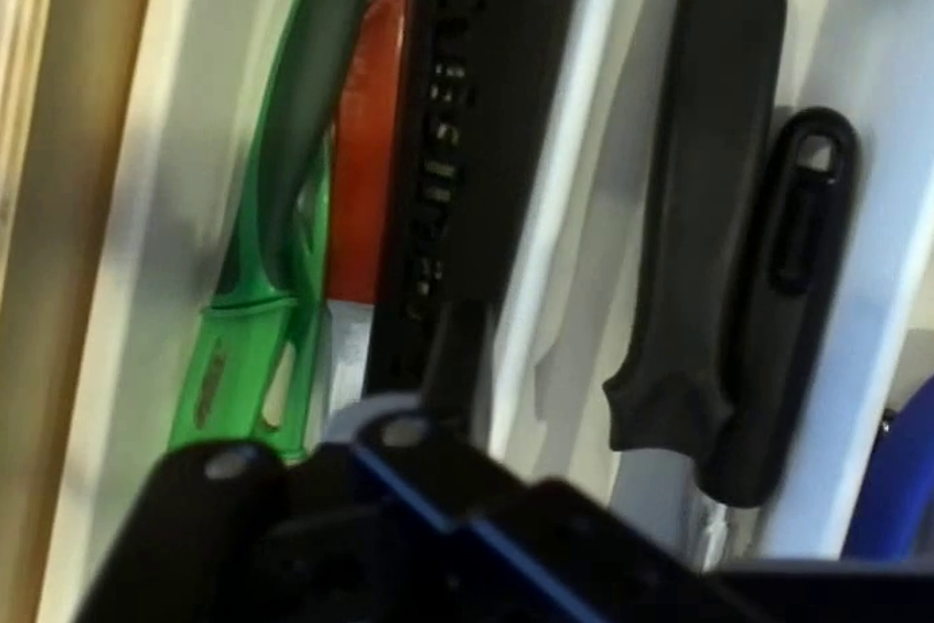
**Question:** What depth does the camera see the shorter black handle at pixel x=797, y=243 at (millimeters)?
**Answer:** 268 millimeters

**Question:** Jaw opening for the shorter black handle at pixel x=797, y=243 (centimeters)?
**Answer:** 2.5 centimeters

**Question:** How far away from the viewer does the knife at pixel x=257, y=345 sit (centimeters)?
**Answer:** 26.3 centimeters

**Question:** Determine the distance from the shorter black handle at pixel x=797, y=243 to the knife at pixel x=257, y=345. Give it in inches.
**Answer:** 5.8 inches

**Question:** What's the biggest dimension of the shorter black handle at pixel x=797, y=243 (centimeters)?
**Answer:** 11.1 centimeters

